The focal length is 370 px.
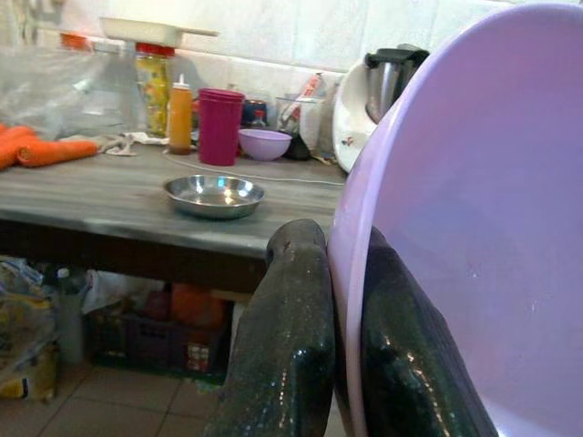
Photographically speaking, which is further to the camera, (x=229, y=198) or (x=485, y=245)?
(x=229, y=198)

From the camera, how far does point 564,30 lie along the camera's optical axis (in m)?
0.081

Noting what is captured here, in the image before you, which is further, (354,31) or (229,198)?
(354,31)

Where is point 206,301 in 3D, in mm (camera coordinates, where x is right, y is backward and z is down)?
(-241, -1065, 256)

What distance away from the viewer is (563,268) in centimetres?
13.2

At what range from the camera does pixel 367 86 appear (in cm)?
90.0

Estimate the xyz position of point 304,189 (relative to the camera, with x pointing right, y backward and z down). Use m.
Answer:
(0.030, -0.732, -0.047)

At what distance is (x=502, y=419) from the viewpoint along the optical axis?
12.5 cm

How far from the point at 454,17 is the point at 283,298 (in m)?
1.146

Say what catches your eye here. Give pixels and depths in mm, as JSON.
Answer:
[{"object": "bowl", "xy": [473, 237], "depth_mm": 129}]

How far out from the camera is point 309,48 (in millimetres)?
1026

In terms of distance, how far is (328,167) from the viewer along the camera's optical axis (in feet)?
3.070

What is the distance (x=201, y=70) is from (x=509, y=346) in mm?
1095

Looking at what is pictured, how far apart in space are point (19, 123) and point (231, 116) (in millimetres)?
427

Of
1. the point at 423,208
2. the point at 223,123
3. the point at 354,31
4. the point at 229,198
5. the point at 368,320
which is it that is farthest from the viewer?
the point at 354,31

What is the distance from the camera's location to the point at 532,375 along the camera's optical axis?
0.425 feet

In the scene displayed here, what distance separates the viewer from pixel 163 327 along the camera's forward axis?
3.574 feet

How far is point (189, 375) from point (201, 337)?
6.03 inches
